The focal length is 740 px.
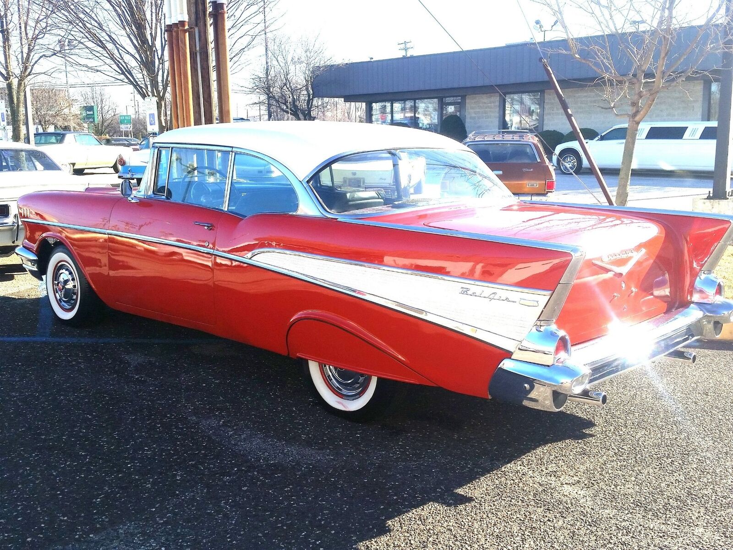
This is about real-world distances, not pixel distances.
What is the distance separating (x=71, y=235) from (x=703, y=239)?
4.42 meters

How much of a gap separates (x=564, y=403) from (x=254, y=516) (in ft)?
4.63

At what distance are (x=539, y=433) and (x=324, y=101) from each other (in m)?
39.4

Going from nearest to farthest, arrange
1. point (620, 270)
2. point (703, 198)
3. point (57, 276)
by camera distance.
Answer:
point (620, 270) < point (57, 276) < point (703, 198)

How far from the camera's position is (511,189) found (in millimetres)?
12859

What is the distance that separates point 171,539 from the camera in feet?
9.67

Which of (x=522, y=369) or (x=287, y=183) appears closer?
(x=522, y=369)

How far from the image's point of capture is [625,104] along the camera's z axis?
26766 millimetres

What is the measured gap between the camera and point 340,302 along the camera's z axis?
3.76 metres

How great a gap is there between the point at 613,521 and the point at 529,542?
41 centimetres

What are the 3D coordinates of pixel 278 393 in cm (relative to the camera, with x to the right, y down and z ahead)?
(-54, 73, 458)

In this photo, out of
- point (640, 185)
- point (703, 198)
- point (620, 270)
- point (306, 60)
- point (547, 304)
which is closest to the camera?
point (547, 304)

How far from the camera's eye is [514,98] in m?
30.7

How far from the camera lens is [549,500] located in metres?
3.27

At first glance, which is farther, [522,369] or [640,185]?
[640,185]

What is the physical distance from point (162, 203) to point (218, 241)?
770 millimetres

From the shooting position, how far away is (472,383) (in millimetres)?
3381

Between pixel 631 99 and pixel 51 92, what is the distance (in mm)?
55226

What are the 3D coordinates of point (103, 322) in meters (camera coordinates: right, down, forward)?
(-2.15, 0.39, 6.05)

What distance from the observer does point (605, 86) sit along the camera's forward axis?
945 cm

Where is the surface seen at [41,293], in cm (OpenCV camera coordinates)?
(-321, 18, 729)

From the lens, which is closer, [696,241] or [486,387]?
[486,387]

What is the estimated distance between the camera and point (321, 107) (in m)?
40.1
